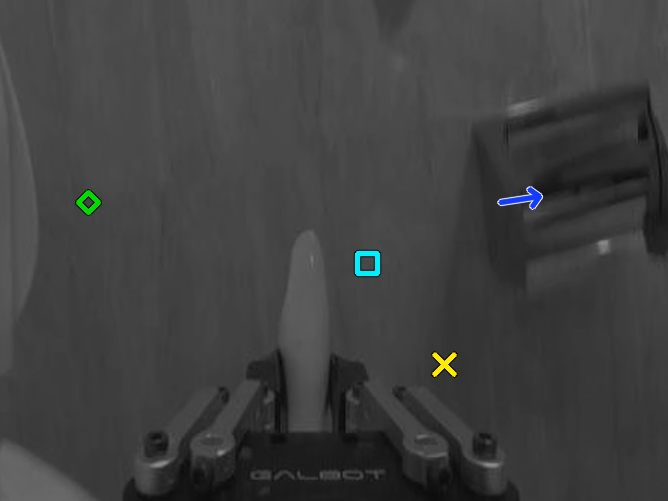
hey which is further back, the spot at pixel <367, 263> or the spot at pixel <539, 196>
spot at pixel <367, 263>
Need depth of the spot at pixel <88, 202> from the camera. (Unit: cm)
53.9
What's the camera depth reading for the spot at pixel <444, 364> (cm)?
56.9
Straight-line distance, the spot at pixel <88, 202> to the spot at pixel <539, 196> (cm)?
47.5
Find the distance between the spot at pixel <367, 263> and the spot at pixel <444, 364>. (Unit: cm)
12.1
